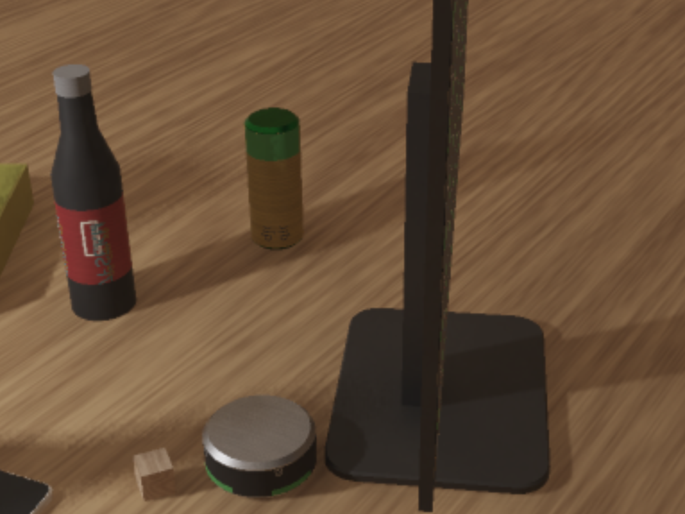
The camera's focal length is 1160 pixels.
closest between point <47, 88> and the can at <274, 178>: can at <274, 178>
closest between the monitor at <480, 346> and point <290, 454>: point <290, 454>
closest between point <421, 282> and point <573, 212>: point <421, 282>
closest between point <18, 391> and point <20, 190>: point <18, 391>
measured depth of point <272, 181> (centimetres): 110.4
